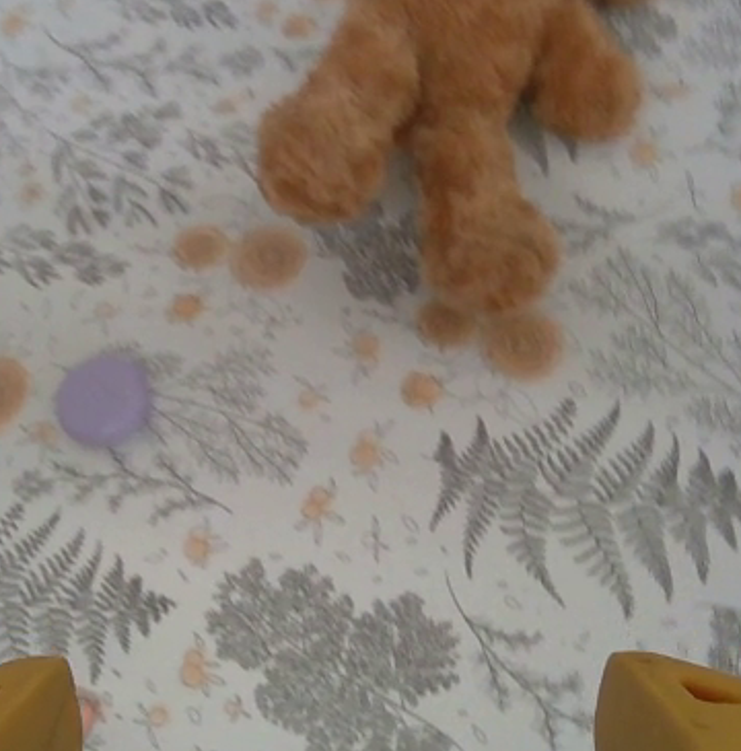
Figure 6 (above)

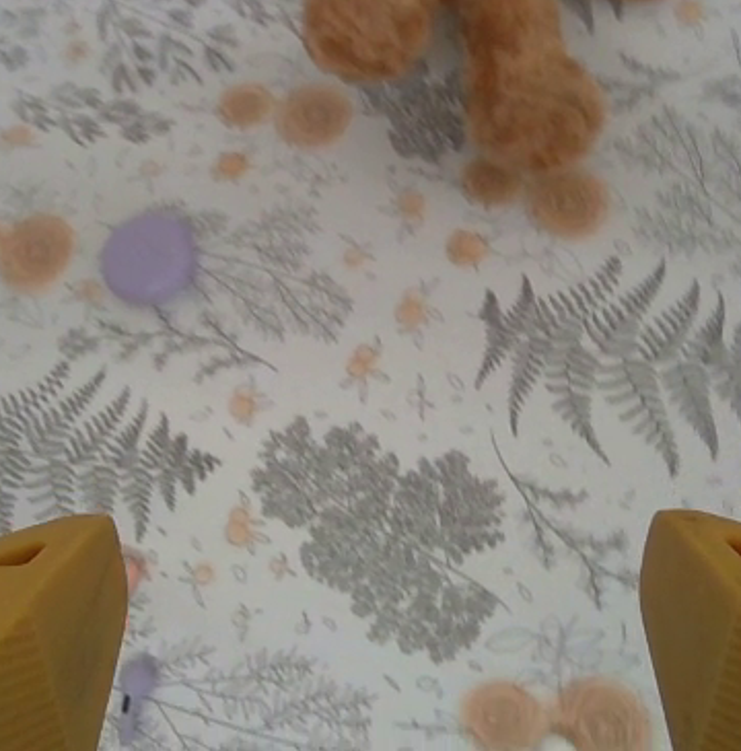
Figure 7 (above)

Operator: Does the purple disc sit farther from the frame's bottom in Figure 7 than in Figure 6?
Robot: yes
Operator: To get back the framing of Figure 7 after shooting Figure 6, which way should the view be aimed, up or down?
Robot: down
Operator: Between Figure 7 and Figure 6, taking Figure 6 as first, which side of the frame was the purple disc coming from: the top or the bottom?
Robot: the bottom
